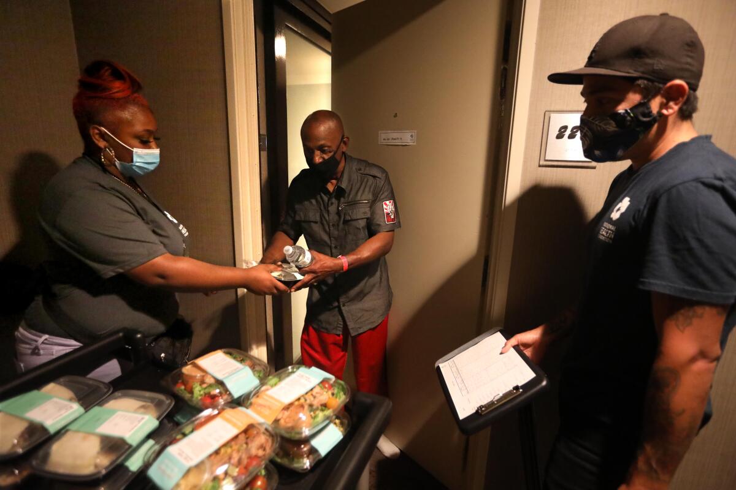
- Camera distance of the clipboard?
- 754 mm
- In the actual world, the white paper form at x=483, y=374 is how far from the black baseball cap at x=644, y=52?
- 673 mm
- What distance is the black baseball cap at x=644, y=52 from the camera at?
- 709 mm
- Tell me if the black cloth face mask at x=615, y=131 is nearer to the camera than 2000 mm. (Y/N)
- Y
